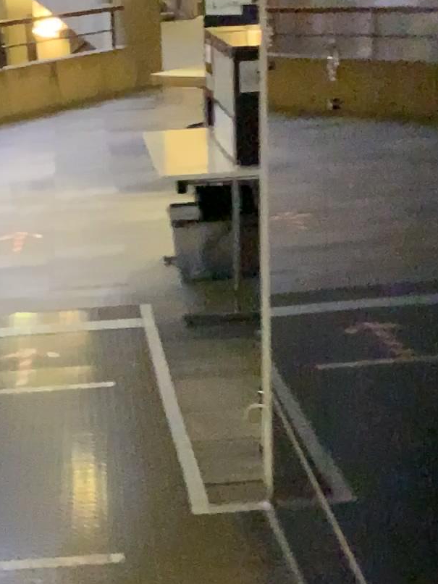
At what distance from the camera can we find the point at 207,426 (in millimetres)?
4088

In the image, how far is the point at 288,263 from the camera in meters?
2.53

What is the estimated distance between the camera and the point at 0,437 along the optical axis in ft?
12.8

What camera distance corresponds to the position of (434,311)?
172 centimetres

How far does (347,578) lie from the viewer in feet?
7.85

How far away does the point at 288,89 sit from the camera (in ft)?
7.99

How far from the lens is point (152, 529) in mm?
3197

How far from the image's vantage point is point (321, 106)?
7.41 ft

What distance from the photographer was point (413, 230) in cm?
181
